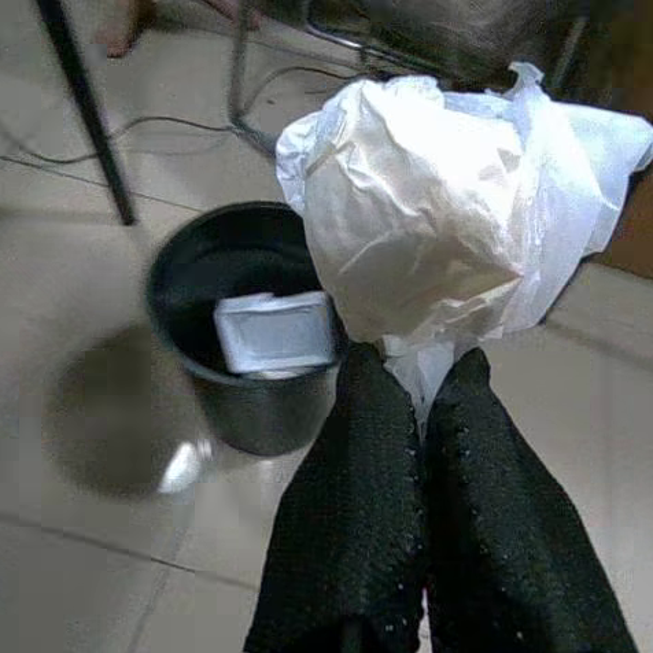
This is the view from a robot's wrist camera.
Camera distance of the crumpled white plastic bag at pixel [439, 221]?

~7.5 cm

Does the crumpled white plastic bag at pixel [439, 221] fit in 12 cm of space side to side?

yes

